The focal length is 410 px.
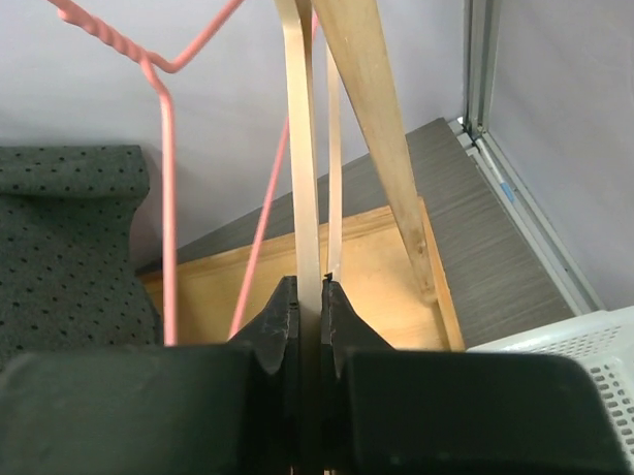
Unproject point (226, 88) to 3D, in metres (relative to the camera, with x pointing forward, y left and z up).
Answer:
(0.461, 0.103, 0.170)

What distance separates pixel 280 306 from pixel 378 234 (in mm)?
502

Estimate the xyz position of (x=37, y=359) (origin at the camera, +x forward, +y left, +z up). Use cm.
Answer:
(3.5, 2.4, -1.1)

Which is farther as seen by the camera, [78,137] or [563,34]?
[78,137]

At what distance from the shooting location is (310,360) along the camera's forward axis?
10.2 cm

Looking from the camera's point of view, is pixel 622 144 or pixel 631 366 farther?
pixel 631 366

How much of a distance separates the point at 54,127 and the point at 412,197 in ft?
1.311

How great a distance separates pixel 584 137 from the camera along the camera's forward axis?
1.353ft

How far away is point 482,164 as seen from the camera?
2.017 ft

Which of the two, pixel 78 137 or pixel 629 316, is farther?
pixel 78 137

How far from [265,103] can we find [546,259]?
0.426 m

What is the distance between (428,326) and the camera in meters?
0.534

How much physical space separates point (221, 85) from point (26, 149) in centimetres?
21.2

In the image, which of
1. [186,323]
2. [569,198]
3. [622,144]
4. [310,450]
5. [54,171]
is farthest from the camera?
[186,323]

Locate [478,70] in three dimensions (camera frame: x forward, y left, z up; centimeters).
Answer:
(54.0, -21.8, 22.5)

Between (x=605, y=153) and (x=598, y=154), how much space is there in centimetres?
1.2

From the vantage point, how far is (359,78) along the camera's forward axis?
0.431ft

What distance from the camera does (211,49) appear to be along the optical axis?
41.4 cm

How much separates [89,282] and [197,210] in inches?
10.58

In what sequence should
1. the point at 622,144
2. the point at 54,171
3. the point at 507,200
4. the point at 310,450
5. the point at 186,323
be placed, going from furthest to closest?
the point at 186,323
the point at 507,200
the point at 54,171
the point at 622,144
the point at 310,450

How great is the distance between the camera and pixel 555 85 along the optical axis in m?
0.424

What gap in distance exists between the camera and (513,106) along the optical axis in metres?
0.533

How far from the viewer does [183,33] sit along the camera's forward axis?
15.34 inches
